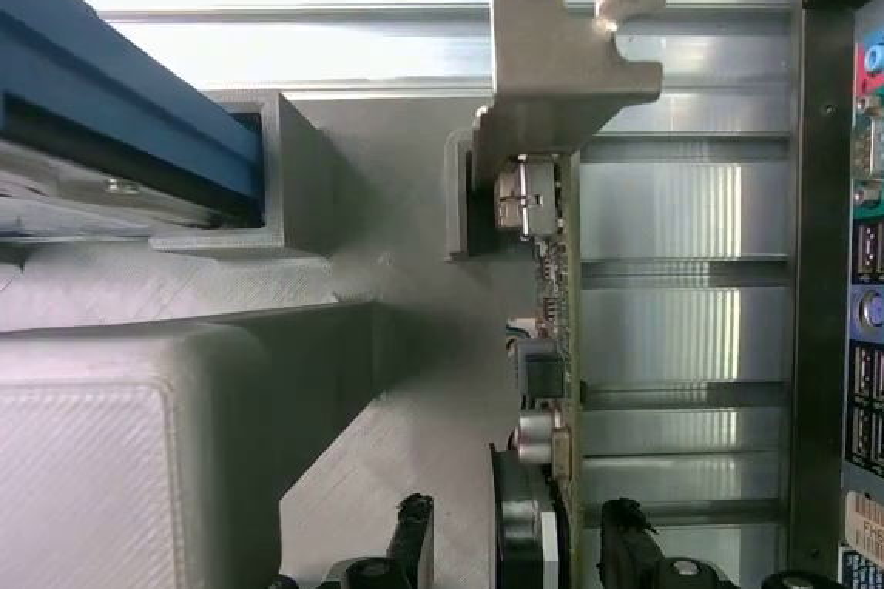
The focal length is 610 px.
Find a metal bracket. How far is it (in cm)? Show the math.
Location: (563, 79)
Opposite edges: (494, 79), (660, 86)
Span in the image = √((660 - 494)² + (86 - 79)²) = 166 px
Physical span ≈ 1.8 cm
Distance from the camera = focal length × physical span / span in the image = 610 × 1.8 / 166 = 6.6 cm
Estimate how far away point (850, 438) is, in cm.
17.8
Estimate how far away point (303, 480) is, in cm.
19.2
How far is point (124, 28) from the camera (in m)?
0.18
